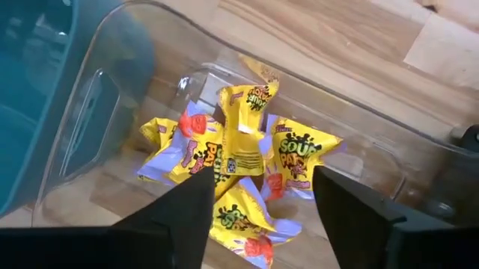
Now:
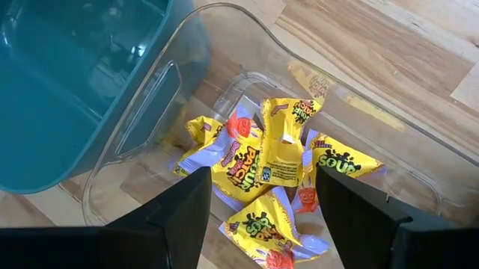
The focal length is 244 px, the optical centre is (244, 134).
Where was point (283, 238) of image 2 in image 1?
[257, 226]
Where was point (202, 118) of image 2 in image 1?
[155, 120]
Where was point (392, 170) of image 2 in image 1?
[353, 143]
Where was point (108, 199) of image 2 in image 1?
[79, 214]
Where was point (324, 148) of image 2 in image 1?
[284, 132]
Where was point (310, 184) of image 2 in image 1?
[276, 170]
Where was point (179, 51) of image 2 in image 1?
[107, 58]
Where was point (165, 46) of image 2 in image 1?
[84, 57]
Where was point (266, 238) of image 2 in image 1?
[241, 228]
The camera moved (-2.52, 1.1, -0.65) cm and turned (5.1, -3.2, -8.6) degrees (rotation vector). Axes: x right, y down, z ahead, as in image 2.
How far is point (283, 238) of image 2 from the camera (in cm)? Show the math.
Match in image 1: (257, 226)
Lens distortion: small
Without the rotation = (257, 226) rotated by (-5.1, 3.2, 8.6) degrees = (255, 254)
Shift in x = 255 - 283 = -28 px
Pixels from centre = 255 - 244 = 11 px
Depth = (focal length × move right - pixels from centre × move ahead) / shift = (244 × (-2.52) - 11 × (-0.65)) / (-28) = (-614.88 - (-7.15)) / (-28) = -607.73 / (-28) = 21.7 cm
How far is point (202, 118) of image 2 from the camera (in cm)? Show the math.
Match in image 1: (155, 120)
Lens distortion: small
Without the rotation = (155, 120) rotated by (-5.1, 3.2, 8.6) degrees = (172, 130)
Shift in x = 172 - 202 = -30 px
Pixels from centre = 172 - 244 = -72 px
Depth = (focal length × move right - pixels from centre × move ahead) / shift = (244 × (-2.52) - (-72) × (-0.65)) / (-30) = (-614.88 - 46.8) / (-30) = -661.68 / (-30) = 22.1 cm
